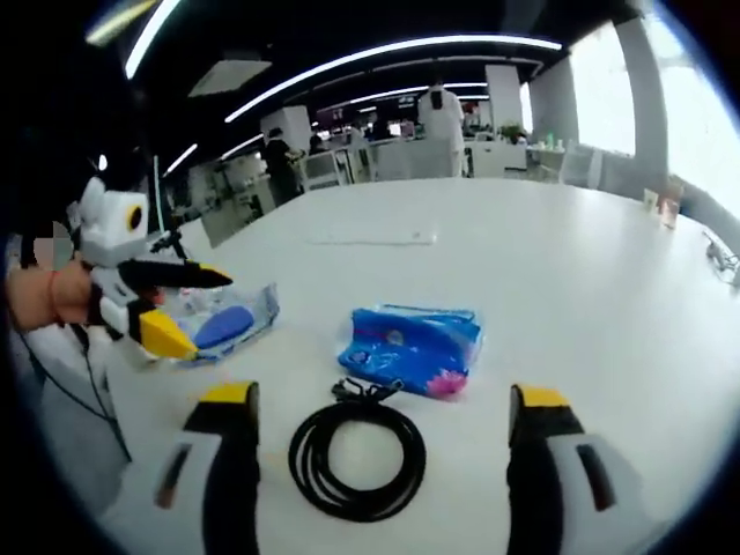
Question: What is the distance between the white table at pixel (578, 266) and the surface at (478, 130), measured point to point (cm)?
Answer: It's about 586.2cm.

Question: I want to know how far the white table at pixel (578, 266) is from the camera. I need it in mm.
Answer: About 302mm.

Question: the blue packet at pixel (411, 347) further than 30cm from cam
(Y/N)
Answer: N

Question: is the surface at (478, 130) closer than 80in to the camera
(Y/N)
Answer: N

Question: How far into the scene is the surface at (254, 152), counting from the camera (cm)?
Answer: Roughly 477.4cm.

